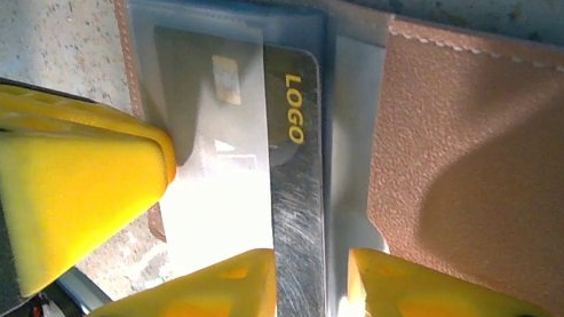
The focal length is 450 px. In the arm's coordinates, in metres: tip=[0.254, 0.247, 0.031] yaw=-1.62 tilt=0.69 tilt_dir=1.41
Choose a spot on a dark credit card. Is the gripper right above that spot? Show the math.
Dark credit card: pixel (298, 191)
Where the gripper would land: (357, 229)
Offset right in the image ≈ -0.013 m
Offset up in the image ≈ 0.008 m
Image right, in the arm's axes = (cos(yaw), sin(yaw)) = (cos(-1.62), sin(-1.62)) = (-0.049, -0.999)
Image up, in the arm's axes = (-sin(yaw), cos(yaw)) = (0.999, -0.049)
Move = offset right × image right + offset up × image up = -0.013 × (-0.049, -0.999) + 0.008 × (0.999, -0.049) = (0.009, 0.013) m
Goal = tip + move = (0.254, 0.247) + (0.009, 0.013) = (0.263, 0.260) m
Length of the move = √(0.009² + 0.013²) = 0.016 m
Lined up (within 0.02 m)? 0.016 < 0.02, so yes
